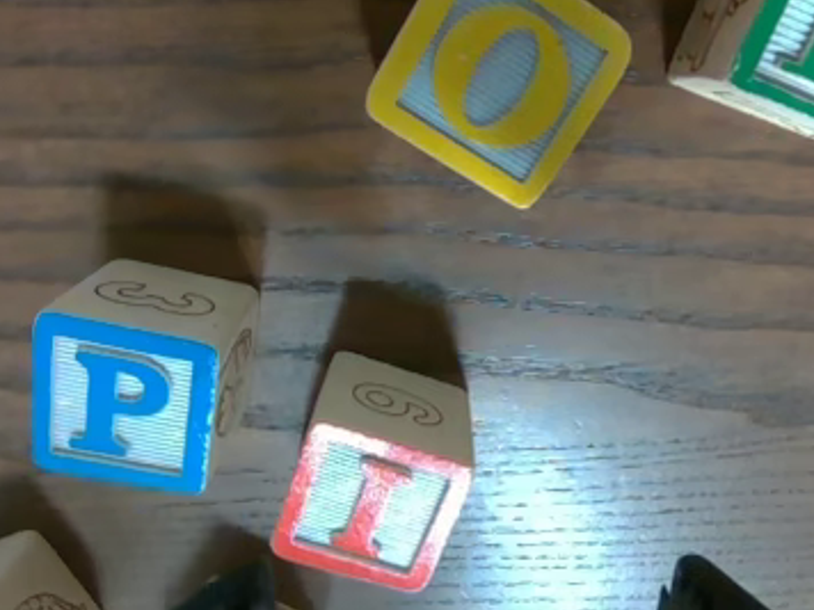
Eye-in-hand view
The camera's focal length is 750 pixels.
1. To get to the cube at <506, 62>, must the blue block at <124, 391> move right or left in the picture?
right
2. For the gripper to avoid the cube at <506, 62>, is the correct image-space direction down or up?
down
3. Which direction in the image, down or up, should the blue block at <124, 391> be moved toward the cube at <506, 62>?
up
